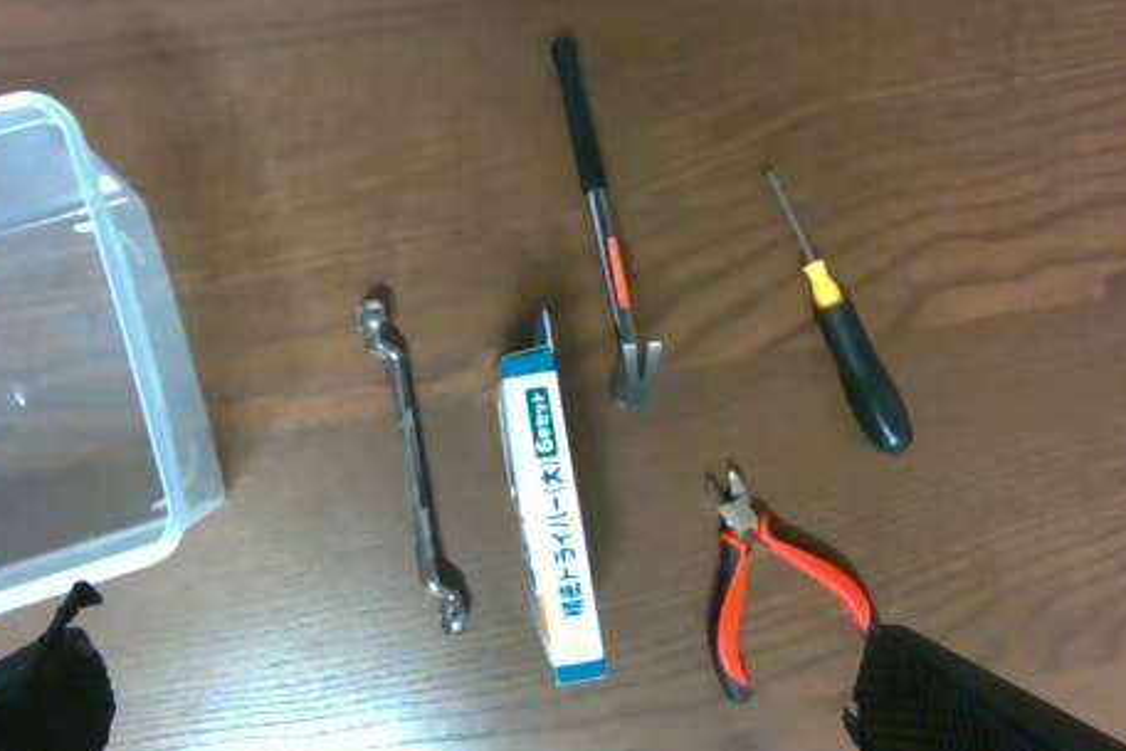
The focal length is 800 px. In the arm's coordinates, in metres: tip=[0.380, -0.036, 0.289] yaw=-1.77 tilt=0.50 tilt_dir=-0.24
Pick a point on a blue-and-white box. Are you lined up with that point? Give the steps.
Blue-and-white box: pixel (539, 463)
Spot straight below the gripper: (462, 514)
Offset right in the picture ≈ 0.030 m
Offset up in the picture ≈ 0.025 m
Picture right, in the arm's axes = (cos(yaw), sin(yaw)) = (cos(-1.77), sin(-1.77)) = (-0.198, -0.980)
Picture up, in the arm's axes = (-sin(yaw), cos(yaw)) = (0.980, -0.198)
Move = offset right * picture right + offset up * picture up = 0.030 * (-0.198, -0.980) + 0.025 * (0.980, -0.198) = (0.019, -0.034) m
Target = tip + move = (0.380, -0.036) + (0.019, -0.034) = (0.399, -0.070) m
Distance to move = sqrt(0.019^2 + (-0.034)^2) = 0.039 m
Lined up (within 0.02 m)? 0.039 >= 0.02, so no
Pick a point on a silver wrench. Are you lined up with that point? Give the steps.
Silver wrench: pixel (386, 342)
Spot straight below the gripper: (462, 514)
Offset right in the picture ≈ -0.037 m
Offset up in the picture ≈ 0.083 m
Picture right, in the arm's axes = (cos(yaw), sin(yaw)) = (cos(-1.77), sin(-1.77)) = (-0.198, -0.980)
Picture up, in the arm's axes = (-sin(yaw), cos(yaw)) = (0.980, -0.198)
Move = offset right * picture right + offset up * picture up = -0.037 * (-0.198, -0.980) + 0.083 * (0.980, -0.198) = (0.089, 0.020) m
Target = tip + move = (0.380, -0.036) + (0.089, 0.020) = (0.469, -0.016) m
Distance to move = sqrt(0.089^2 + 0.020^2) = 0.091 m
Lined up (within 0.02 m)? 0.091 >= 0.02, so no
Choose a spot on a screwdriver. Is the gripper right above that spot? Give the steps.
Screwdriver: pixel (872, 398)
Spot straight below the gripper: (462, 514)
Offset right in the picture ≈ 0.195 m
Offset up in the picture ≈ 0.057 m
Picture right, in the arm's axes = (cos(yaw), sin(yaw)) = (cos(-1.77), sin(-1.77)) = (-0.198, -0.980)
Picture up, in the arm's axes = (-sin(yaw), cos(yaw)) = (0.980, -0.198)
Move = offset right * picture right + offset up * picture up = 0.195 * (-0.198, -0.980) + 0.057 * (0.980, -0.198) = (0.017, -0.202) m
Target = tip + move = (0.380, -0.036) + (0.017, -0.202) = (0.397, -0.238) m
Distance to move = sqrt(0.017^2 + (-0.202)^2) = 0.203 m
Lined up (within 0.02 m)? 0.203 >= 0.02, so no
